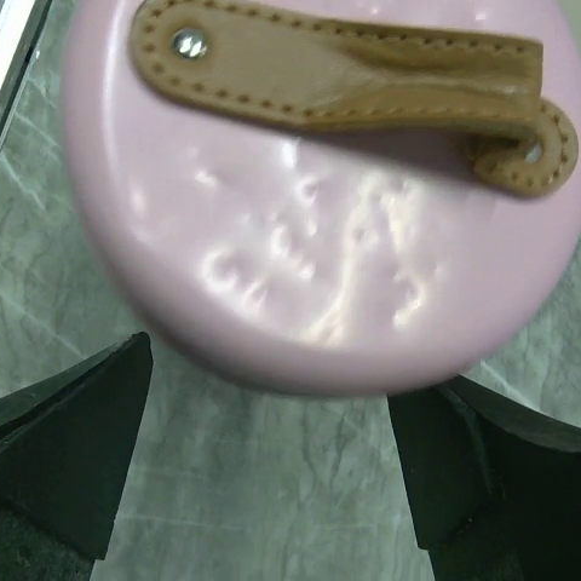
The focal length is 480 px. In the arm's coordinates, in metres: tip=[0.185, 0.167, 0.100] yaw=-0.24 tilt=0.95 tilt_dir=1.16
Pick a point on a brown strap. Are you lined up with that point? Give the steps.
Brown strap: at (279, 67)
Spot straight below the gripper: (264, 347)
Gap right in the picture: about -0.012 m (measured in the arm's xy plane; from this camera angle, the point appears right of the landing spot)
Gap up in the picture: about 0.049 m
Picture right, in the arm's axes = (cos(yaw), sin(yaw)) = (cos(-0.24), sin(-0.24)) = (0.971, -0.238)
Picture up, in the arm's axes = (-sin(yaw), cos(yaw)) = (0.238, 0.971)
Move = gap right * picture right + gap up * picture up = -0.012 * (0.971, -0.238) + 0.049 * (0.238, 0.971) = (0.000, 0.050) m
New position = tip + move = (0.185, 0.167) + (0.000, 0.050) = (0.185, 0.217) m
Distance to move = sqrt(0.000^2 + 0.050^2) = 0.050 m
Lined up (within 0.02 m)? 0.050 >= 0.02, so no
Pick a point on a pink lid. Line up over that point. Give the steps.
Pink lid: at (303, 263)
Spot straight below the gripper: (264, 347)
Gap right in the picture: about -0.007 m (measured in the arm's xy plane; from this camera angle, the point appears right of the landing spot)
Gap up in the picture: about 0.018 m
Picture right, in the arm's axes = (cos(yaw), sin(yaw)) = (cos(-0.24), sin(-0.24)) = (0.971, -0.238)
Picture up, in the arm's axes = (-sin(yaw), cos(yaw)) = (0.238, 0.971)
Move = gap right * picture right + gap up * picture up = -0.007 * (0.971, -0.238) + 0.018 * (0.238, 0.971) = (-0.003, 0.019) m
New position = tip + move = (0.185, 0.167) + (-0.003, 0.019) = (0.182, 0.186) m
Distance to move = sqrt((-0.003)^2 + 0.019^2) = 0.019 m
Lined up already (within 0.02 m)? 0.019 < 0.02, so yes
